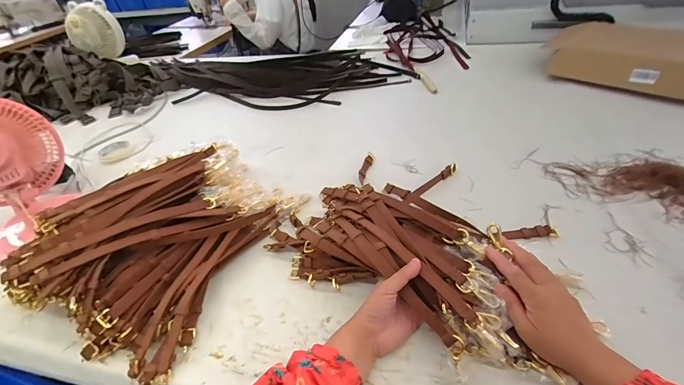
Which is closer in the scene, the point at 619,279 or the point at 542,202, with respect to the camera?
the point at 619,279

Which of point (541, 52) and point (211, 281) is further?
point (541, 52)

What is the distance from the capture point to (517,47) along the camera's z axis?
3.127 ft

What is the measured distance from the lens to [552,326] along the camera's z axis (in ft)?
1.23

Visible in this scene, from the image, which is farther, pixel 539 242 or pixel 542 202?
pixel 542 202

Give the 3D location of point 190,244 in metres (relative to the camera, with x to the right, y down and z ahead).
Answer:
(-0.261, 0.089, 0.569)

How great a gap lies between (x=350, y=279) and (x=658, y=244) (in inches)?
17.93

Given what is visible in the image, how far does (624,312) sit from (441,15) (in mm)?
1282

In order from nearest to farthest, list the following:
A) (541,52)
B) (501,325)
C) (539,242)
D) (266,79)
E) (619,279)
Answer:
(501,325) < (619,279) < (539,242) < (541,52) < (266,79)

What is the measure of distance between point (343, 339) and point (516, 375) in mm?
212

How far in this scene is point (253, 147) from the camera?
0.88 metres

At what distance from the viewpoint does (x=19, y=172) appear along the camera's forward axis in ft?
1.98

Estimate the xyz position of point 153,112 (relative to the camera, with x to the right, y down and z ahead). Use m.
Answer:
(-0.621, -0.263, 1.091)

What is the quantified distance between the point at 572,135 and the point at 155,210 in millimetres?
749

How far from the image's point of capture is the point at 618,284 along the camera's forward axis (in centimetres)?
45.0

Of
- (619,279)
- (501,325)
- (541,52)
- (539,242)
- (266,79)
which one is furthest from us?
(266,79)

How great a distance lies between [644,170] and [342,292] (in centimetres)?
56.5

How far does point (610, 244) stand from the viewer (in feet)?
1.67

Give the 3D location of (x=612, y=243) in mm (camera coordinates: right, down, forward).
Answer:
(417, 79, 509)

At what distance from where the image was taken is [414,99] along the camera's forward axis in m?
0.98

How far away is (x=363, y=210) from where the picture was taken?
54.5cm

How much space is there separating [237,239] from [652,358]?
605mm

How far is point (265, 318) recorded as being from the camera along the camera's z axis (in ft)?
1.63
